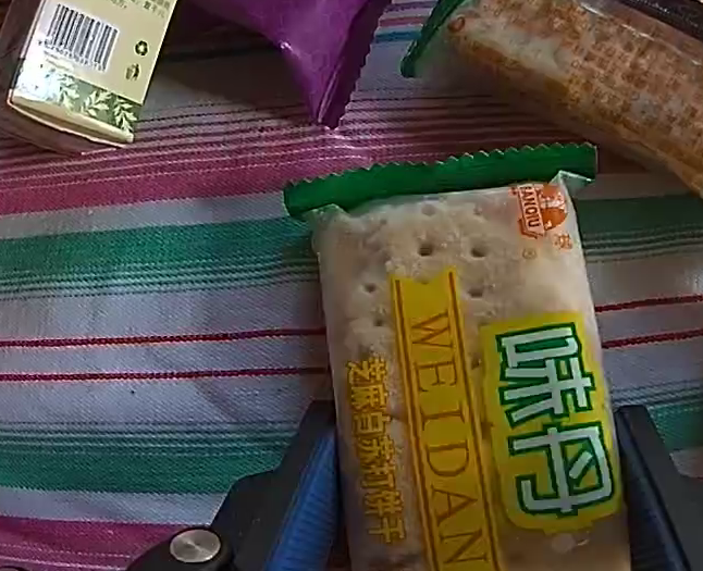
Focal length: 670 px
Prompt: In terms of depth, which comes first from the camera: the cracker packet near (481, 441) or point (198, 274)?
Response: Between the cracker packet near (481, 441) and point (198, 274), the lens is nearest to the cracker packet near (481, 441).

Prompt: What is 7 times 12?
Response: 84

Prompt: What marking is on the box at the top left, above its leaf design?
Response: It has a black-and-white barcode, with a recycling symbol beside it.

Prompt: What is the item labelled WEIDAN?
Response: A packet of crackers

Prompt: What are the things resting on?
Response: A striped cloth

